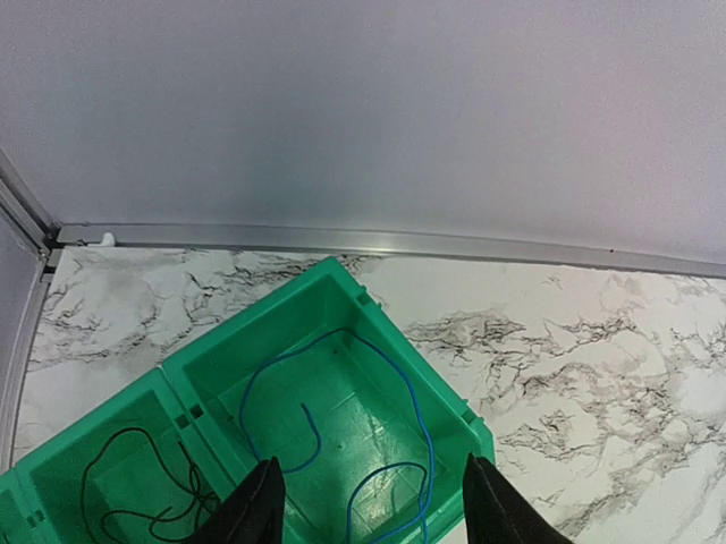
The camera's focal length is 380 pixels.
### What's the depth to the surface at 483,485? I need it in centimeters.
About 7.7 cm from the camera.

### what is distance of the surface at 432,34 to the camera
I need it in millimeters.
Close to 188 mm.

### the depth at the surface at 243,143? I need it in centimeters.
Its depth is about 25.9 cm.

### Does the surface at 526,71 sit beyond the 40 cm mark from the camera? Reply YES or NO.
NO

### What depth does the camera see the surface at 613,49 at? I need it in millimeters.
It's 179 mm away.

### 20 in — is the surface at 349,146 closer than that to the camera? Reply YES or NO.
YES

